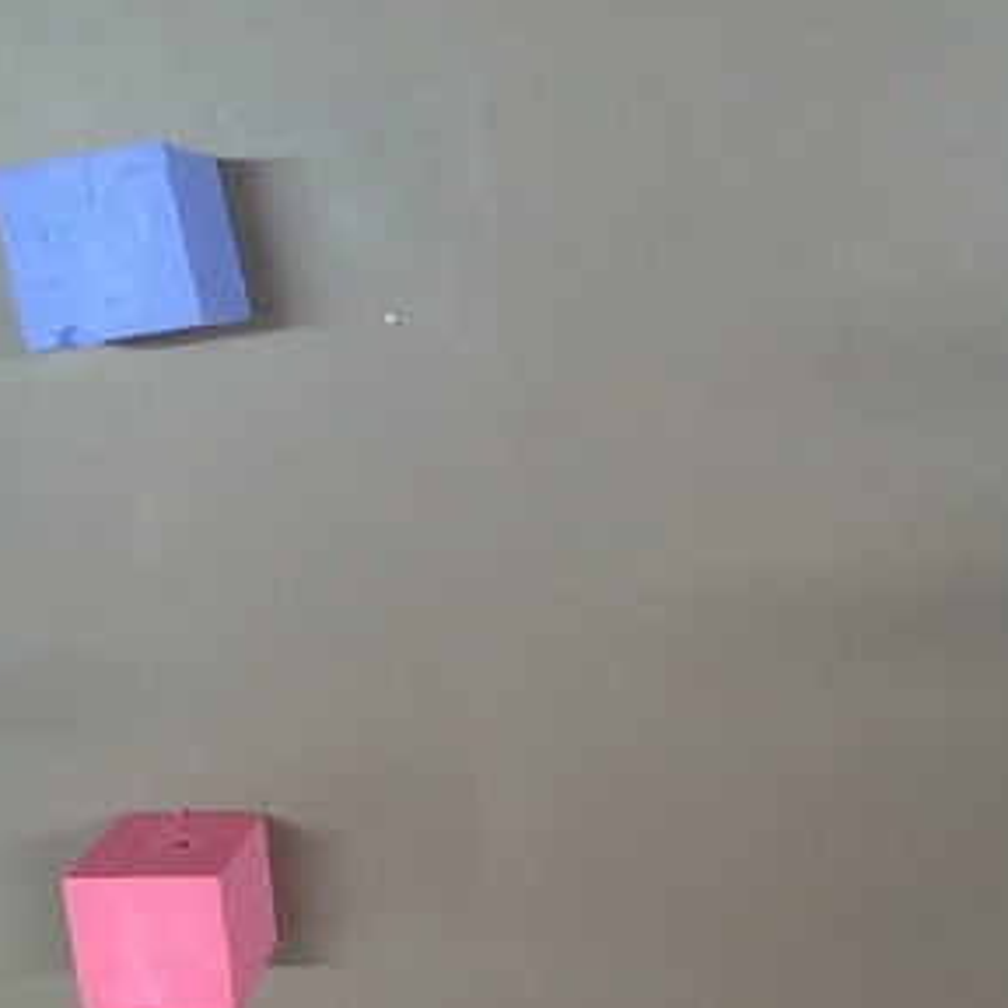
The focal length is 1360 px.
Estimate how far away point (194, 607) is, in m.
0.537
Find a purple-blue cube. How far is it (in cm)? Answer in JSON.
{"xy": [113, 246], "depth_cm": 44.6}
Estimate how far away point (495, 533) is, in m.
0.525
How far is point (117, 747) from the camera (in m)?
0.553
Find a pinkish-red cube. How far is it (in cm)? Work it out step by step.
Position in the image: (173, 922)
Edges: (68, 917), (278, 917)
Apparent size = 278 - 68 = 210 px
Actual size ≈ 8.2 cm
Depth = focal length * actual size / apparent size = 1360 * 8.2 / 210 = 53.1 cm
